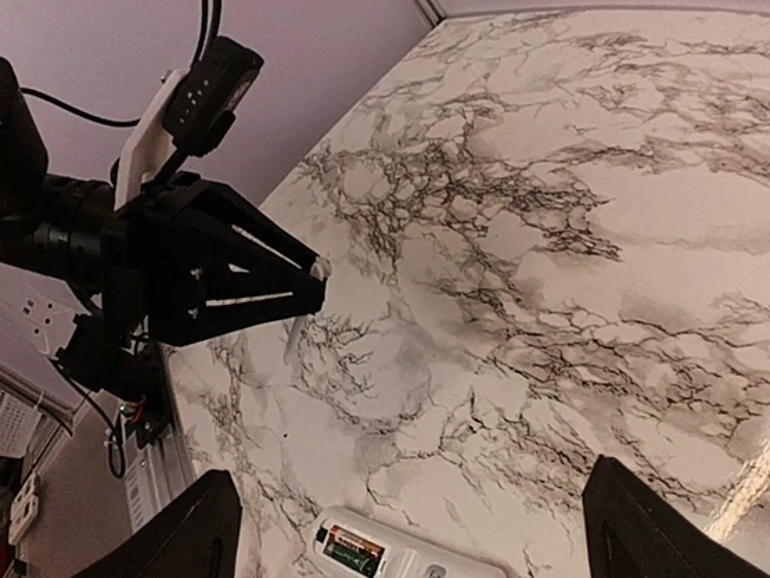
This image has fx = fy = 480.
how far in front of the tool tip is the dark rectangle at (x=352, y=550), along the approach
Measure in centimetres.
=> 8.7 cm.
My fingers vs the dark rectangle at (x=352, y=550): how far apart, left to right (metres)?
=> Left 0.034 m.
